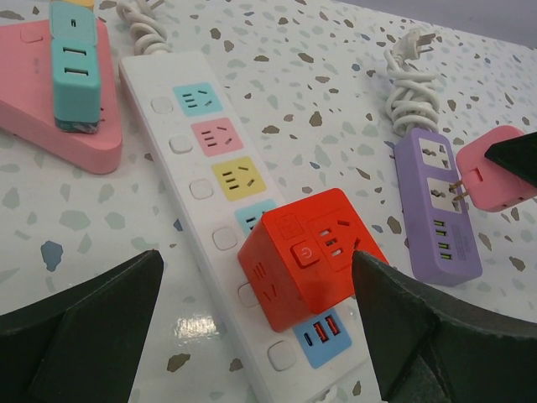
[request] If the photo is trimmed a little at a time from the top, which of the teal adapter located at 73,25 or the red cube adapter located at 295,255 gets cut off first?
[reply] The teal adapter
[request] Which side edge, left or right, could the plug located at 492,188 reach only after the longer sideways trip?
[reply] Left
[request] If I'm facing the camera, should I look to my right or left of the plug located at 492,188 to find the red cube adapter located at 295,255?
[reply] Right
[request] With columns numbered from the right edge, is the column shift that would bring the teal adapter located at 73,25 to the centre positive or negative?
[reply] Negative
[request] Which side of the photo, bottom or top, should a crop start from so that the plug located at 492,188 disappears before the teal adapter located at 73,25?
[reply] Bottom
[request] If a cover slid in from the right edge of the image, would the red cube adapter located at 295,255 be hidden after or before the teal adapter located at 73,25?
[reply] Before
